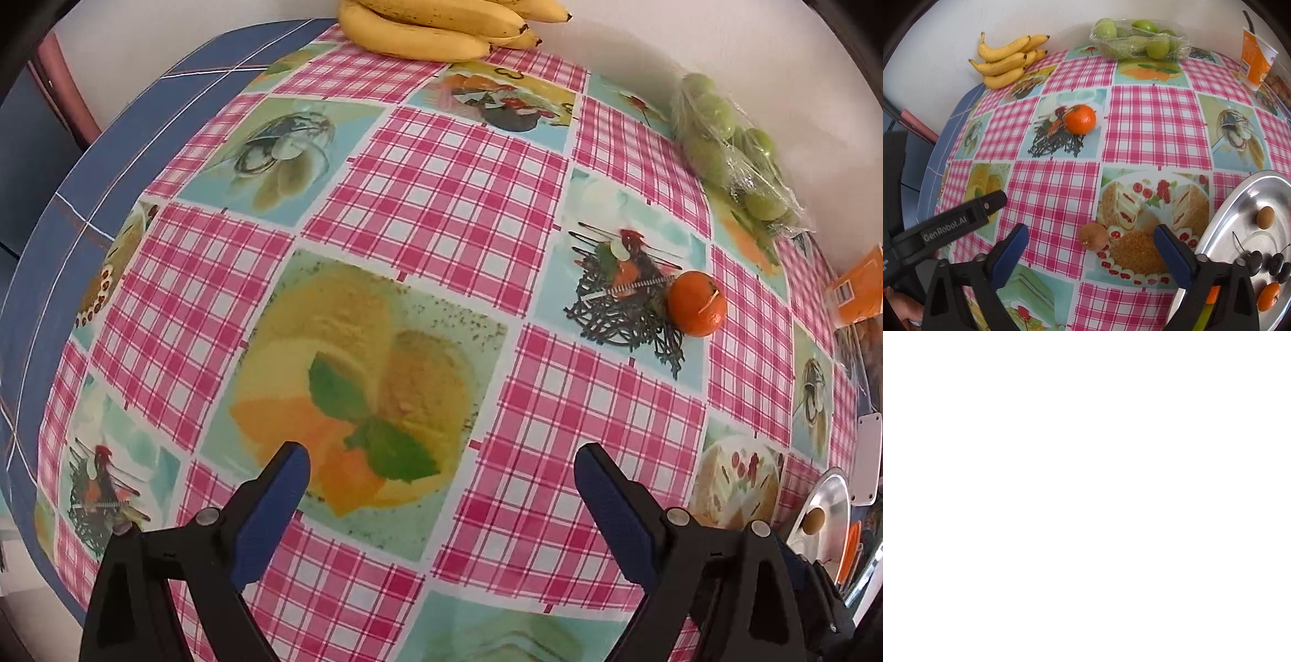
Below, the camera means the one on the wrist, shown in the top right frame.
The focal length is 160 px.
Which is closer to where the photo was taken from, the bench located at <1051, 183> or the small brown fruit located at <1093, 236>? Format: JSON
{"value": "small brown fruit"}
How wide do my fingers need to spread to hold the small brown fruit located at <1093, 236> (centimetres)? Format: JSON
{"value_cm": 2.4}
